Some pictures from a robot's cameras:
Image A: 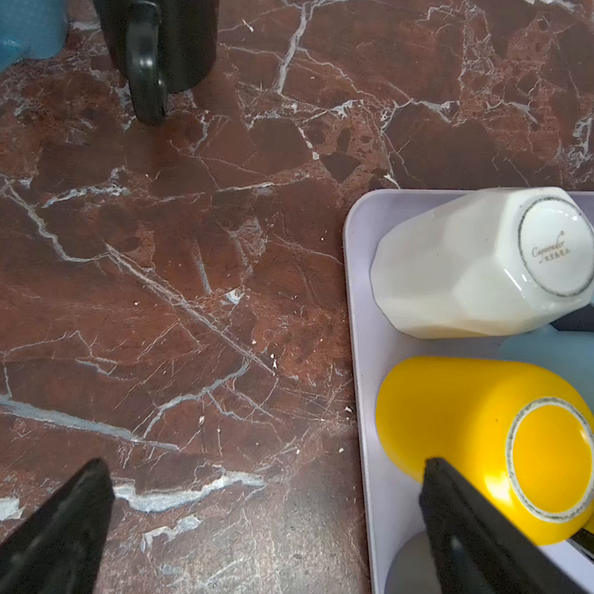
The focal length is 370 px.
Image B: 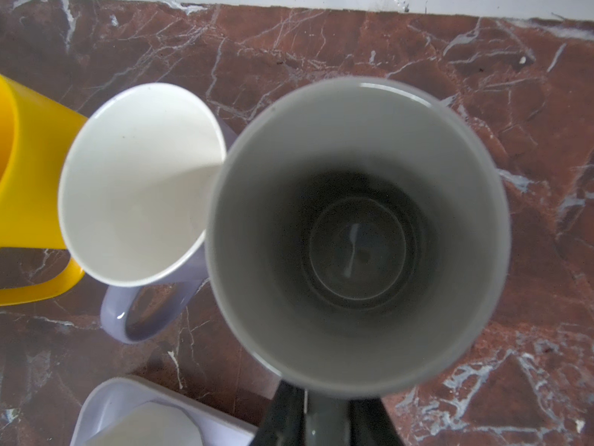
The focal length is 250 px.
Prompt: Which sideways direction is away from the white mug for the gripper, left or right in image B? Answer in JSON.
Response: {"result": "right"}

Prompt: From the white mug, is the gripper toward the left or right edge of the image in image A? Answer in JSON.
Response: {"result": "left"}

